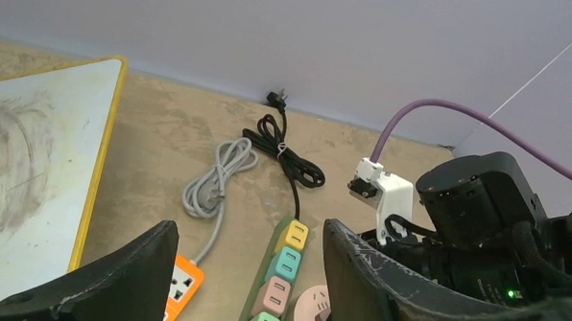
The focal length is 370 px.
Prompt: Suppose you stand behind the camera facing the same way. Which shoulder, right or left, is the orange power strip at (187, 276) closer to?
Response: left

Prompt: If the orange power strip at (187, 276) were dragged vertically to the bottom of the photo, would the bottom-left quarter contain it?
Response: yes

